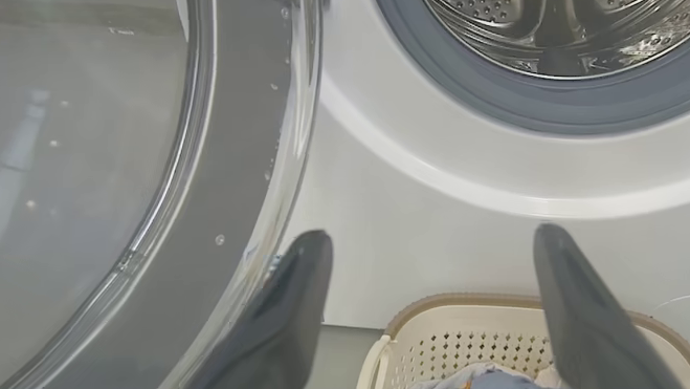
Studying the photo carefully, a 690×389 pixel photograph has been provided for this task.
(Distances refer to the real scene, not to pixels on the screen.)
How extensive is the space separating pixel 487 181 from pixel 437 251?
8.6 centimetres

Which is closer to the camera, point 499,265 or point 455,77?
point 455,77

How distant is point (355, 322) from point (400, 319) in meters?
0.14

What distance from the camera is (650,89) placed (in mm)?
350

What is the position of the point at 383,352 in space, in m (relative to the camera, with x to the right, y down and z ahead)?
(0.033, 0.130, 0.437)

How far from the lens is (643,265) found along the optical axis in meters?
0.44

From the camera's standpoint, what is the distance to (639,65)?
1.186ft

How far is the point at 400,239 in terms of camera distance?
0.48m

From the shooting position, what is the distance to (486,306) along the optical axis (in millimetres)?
470

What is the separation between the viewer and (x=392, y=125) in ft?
1.36

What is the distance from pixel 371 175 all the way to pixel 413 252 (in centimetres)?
9.7

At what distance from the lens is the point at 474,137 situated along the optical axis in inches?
16.09

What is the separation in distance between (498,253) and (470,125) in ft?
0.44

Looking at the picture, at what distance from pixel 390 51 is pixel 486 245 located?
201 millimetres

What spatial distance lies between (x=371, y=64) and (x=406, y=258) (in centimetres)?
19.6

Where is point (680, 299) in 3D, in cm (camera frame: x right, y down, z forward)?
(32.4, 10.6, 46.1)

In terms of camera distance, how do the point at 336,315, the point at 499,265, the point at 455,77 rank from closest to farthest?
the point at 455,77
the point at 499,265
the point at 336,315

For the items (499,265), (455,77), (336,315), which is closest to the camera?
(455,77)

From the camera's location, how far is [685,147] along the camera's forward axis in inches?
14.54

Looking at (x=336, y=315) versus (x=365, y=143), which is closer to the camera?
(x=365, y=143)

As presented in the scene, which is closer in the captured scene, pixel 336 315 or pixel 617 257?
pixel 617 257

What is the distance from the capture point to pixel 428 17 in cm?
35.0

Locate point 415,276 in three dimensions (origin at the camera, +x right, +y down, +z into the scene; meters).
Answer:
(0.069, 0.081, 0.509)
